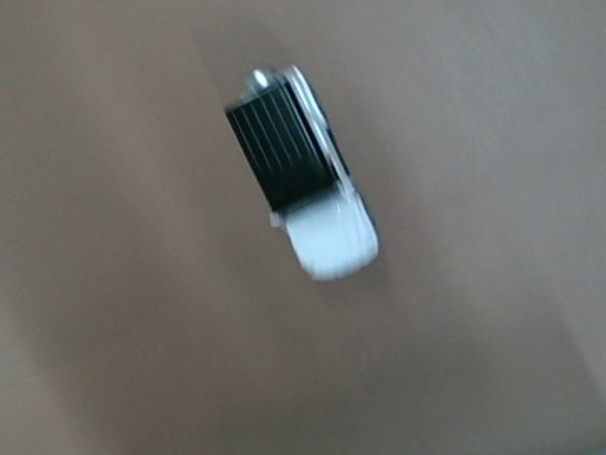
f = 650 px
Say the depth of pixel (47,93). Give it in m. Roughly is fine.
=> 0.44
Pixel (62,323): how much farther than pixel (574,57), in m? Roughly is fine.
=> 0.08
What's the range from the camera to pixel (566,212), in m? Roughly is fine.
=> 0.41
Looking at this photo, what's the depth of pixel (262,442), in m? Roughly is fine.
=> 0.46
Kindly provide the distance between pixel (62,323) and pixel (262,442). Give it in m. Roughly is fine.
=> 0.17
Where along the depth axis is pixel (252,36), counting from the camera, in m? Roughly is fine.
=> 0.42
Checking: how far is pixel (563,366) from my camera right now, in m? Roughly is fine.
=> 0.42
